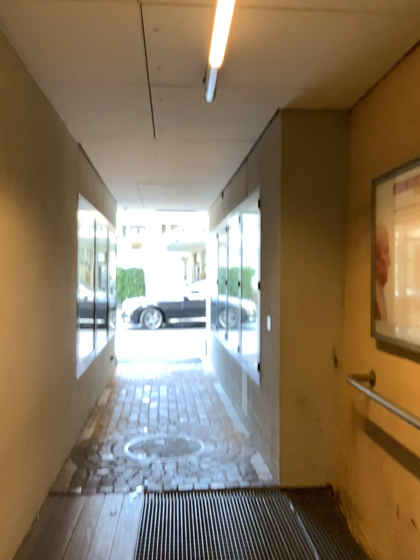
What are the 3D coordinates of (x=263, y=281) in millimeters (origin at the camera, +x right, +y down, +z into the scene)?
(423, 14, 4266)

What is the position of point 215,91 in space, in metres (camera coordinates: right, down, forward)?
(0.03, -1.14, 3.26)

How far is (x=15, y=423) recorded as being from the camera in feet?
9.23

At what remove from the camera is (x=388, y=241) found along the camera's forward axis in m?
2.87

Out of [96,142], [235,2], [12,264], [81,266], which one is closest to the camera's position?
[235,2]

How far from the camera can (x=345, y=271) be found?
12.1ft

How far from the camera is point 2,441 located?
2552 millimetres

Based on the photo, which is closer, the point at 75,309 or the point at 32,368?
the point at 32,368

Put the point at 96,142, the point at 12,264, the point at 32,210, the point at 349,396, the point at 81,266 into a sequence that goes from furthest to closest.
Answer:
the point at 81,266
the point at 96,142
the point at 349,396
the point at 32,210
the point at 12,264

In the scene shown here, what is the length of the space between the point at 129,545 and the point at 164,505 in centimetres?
52

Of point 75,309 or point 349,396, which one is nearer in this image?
point 349,396

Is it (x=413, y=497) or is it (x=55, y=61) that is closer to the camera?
(x=413, y=497)

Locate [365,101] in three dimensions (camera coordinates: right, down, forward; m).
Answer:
(0.98, -1.13, 3.42)

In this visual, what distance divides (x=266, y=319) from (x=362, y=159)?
1425mm

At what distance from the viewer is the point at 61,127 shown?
3.92 meters

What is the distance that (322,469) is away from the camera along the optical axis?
374 cm

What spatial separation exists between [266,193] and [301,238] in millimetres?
625

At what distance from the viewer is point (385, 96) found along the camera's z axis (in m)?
3.06

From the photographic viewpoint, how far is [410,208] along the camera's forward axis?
2.57 metres

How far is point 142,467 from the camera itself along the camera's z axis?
4.10m

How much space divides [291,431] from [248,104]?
2.22 metres

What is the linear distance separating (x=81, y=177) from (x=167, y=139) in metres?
0.97

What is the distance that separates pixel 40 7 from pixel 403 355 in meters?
2.28
